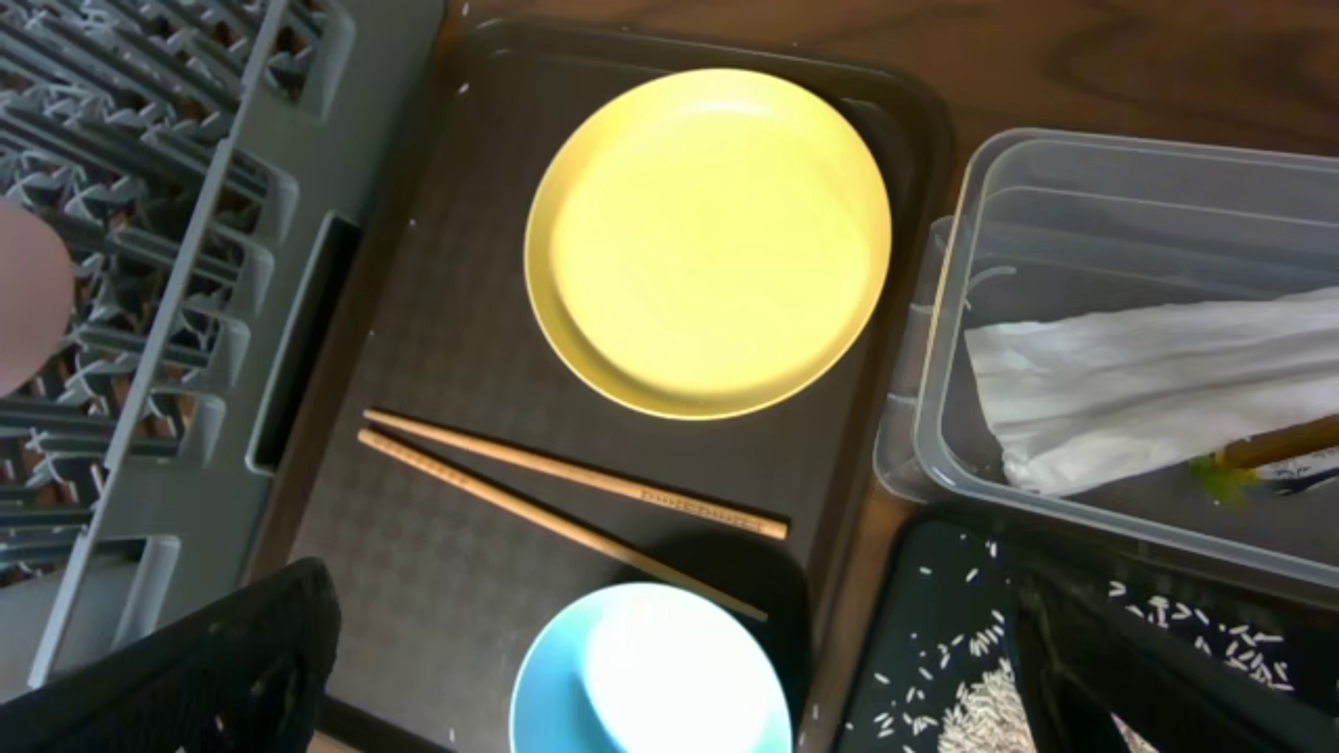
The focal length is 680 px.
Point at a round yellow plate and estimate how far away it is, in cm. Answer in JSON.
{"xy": [708, 233], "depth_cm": 36.1}
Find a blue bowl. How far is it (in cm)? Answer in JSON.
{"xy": [593, 708], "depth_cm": 32.6}
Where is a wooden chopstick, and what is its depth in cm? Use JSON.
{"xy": [463, 440], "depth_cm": 37.0}
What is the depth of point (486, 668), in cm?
34.6
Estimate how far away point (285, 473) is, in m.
0.374
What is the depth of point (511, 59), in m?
0.411
